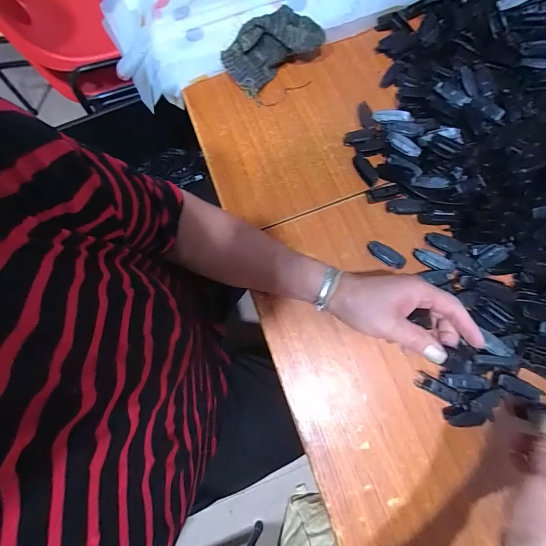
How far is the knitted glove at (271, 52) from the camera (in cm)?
45.3
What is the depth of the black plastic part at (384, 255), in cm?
38.3
